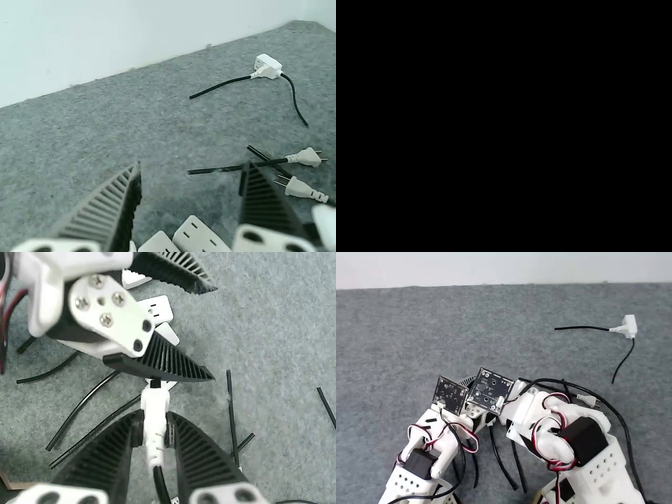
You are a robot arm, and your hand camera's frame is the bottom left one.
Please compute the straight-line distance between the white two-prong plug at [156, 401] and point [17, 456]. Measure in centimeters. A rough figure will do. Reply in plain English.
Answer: Around 20 cm.
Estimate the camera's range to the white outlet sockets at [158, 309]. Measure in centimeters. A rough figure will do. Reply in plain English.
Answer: 28 cm, roughly.
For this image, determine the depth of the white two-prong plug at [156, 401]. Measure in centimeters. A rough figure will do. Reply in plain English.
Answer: The camera is 13 cm from the white two-prong plug at [156, 401].
